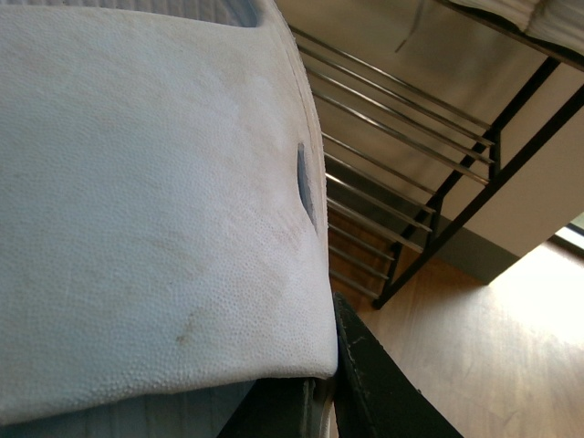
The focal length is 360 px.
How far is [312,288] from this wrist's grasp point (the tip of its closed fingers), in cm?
2.9

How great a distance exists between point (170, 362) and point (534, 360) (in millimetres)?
894

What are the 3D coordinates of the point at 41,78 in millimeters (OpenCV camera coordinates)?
(-42, -24, 60)

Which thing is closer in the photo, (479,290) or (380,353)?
(380,353)

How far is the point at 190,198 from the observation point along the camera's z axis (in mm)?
61

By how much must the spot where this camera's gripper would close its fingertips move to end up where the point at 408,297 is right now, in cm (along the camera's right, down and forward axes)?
(23.2, 13.2, 65.1)

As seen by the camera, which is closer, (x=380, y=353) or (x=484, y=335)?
(x=380, y=353)

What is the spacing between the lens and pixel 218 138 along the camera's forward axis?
6.8 cm

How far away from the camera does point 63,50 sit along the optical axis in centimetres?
6.3

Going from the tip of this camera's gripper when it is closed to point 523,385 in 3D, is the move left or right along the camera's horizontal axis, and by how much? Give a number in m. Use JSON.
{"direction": "right", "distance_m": 0.439}

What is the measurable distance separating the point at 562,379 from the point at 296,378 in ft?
2.971

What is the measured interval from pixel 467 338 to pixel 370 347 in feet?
2.516

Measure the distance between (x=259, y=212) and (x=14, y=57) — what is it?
48 mm

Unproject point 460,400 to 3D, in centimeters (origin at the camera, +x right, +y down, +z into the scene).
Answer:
(30.1, 31.7, 64.5)

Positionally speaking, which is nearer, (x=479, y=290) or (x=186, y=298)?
(x=186, y=298)

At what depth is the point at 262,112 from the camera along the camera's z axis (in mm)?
81

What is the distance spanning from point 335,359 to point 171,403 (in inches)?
1.38

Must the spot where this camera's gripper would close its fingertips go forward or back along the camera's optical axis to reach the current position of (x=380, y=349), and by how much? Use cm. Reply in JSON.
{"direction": "back", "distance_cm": 2.7}

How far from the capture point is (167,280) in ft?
0.185

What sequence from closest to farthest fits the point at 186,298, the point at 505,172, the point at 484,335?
the point at 186,298 → the point at 505,172 → the point at 484,335

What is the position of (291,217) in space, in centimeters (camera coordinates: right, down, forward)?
(0.0, -0.1, 7.5)

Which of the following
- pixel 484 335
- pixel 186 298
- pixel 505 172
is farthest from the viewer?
pixel 484 335

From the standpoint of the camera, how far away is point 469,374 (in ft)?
2.235

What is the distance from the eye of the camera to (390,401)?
2.44 inches

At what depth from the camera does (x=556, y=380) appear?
721mm

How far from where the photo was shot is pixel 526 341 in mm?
764
